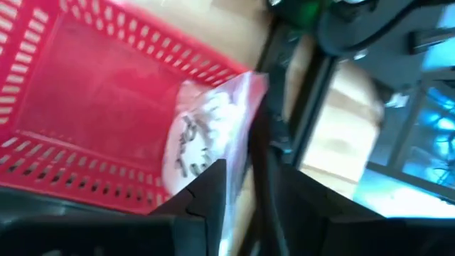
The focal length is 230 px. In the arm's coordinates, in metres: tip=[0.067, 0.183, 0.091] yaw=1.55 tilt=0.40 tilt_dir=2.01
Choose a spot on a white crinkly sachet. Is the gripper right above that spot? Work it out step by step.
White crinkly sachet: pixel (202, 135)
Spot straight below the gripper: (198, 129)
Offset right in the image ≈ -0.014 m
Offset up in the image ≈ 0.010 m (as if seen from straight overhead; perspective puts the point's pixel below the landing spot)
Image right, in the arm's axes = (cos(yaw), sin(yaw)) = (cos(1.55), sin(1.55)) = (0.021, 1.000)
Image up, in the arm's axes = (-sin(yaw), cos(yaw)) = (-1.000, 0.021)
Move = offset right · image right + offset up · image up = -0.014 · (0.021, 1.000) + 0.010 · (-1.000, 0.021) = (-0.010, -0.014) m
New position = tip + move = (0.067, 0.183) + (-0.010, -0.014) = (0.057, 0.169) m
Length of the move = √((-0.010)² + (-0.014)²) = 0.017 m
Lined up (within 0.02 m)? 0.017 < 0.02, so yes
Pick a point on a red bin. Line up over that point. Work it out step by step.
Red bin: pixel (93, 92)
Spot straight below the gripper: (198, 129)
Offset right in the image ≈ -0.080 m
Offset up in the image ≈ 0.032 m
Image right, in the arm's axes = (cos(yaw), sin(yaw)) = (cos(1.55), sin(1.55)) = (0.021, 1.000)
Image up, in the arm's axes = (-sin(yaw), cos(yaw)) = (-1.000, 0.021)
Move = offset right · image right + offset up · image up = -0.080 · (0.021, 1.000) + 0.032 · (-1.000, 0.021) = (-0.034, -0.079) m
New position = tip + move = (0.067, 0.183) + (-0.034, -0.079) = (0.033, 0.104) m
Length of the move = √((-0.034)² + (-0.079)²) = 0.086 m
Lined up before moving (within 0.02 m)? 0.086 ≥ 0.02, so no
